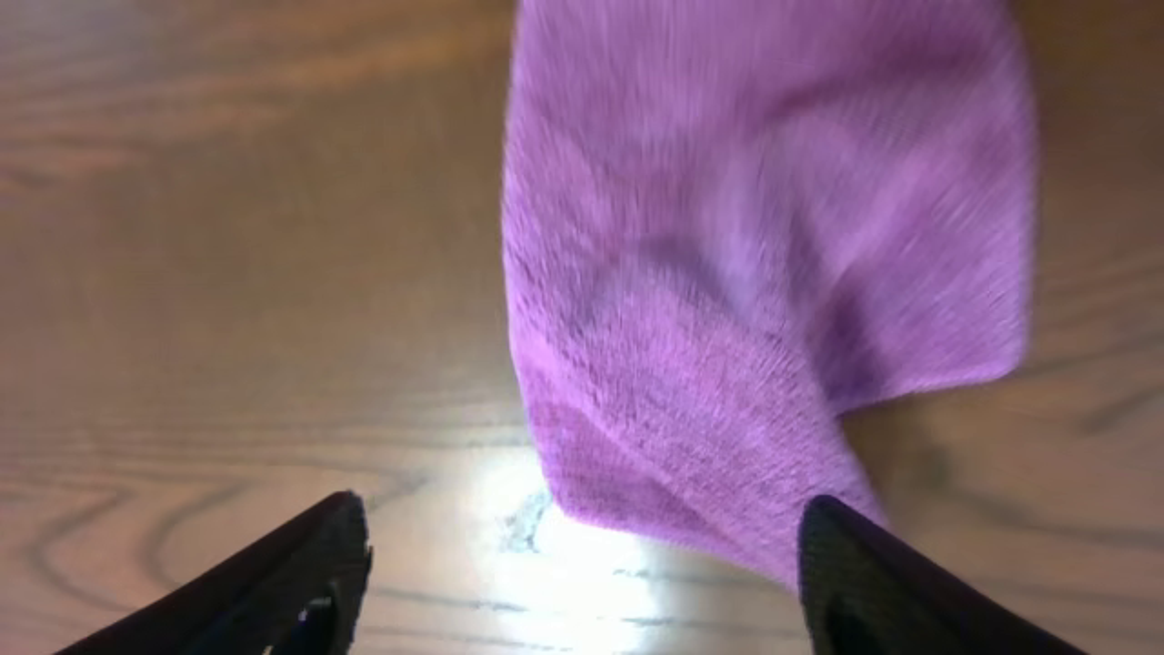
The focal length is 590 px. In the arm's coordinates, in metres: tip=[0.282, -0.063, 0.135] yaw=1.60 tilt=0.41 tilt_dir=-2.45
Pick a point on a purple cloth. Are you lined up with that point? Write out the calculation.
Purple cloth: pixel (770, 148)
Spot straight below the gripper: (673, 373)
Offset right in the image ~ 0.032 m
Offset up in the image ~ 0.083 m
Image right, in the arm's axes = (cos(yaw), sin(yaw)) = (cos(1.60), sin(1.60)) = (-0.029, 1.000)
Image up, in the arm's axes = (-sin(yaw), cos(yaw)) = (-1.000, -0.029)
Move = offset right * image right + offset up * image up = 0.032 * (-0.029, 1.000) + 0.083 * (-1.000, -0.029) = (-0.084, 0.030) m
Goal = tip + move = (0.282, -0.063) + (-0.084, 0.030) = (0.198, -0.033) m
Distance to move = sqrt((-0.084)**2 + 0.030**2) = 0.089 m
Lined up (within 0.02 m)? 0.089 >= 0.02, so no
